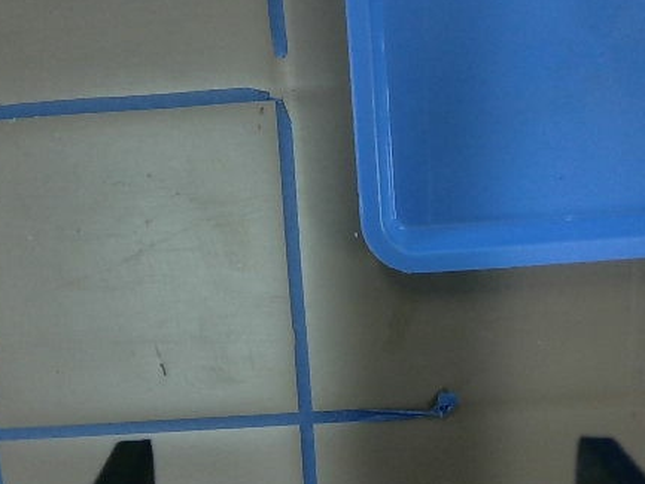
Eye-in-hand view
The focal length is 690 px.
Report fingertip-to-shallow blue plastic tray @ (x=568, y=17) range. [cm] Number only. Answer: 37.3
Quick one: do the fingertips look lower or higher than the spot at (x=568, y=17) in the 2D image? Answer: lower
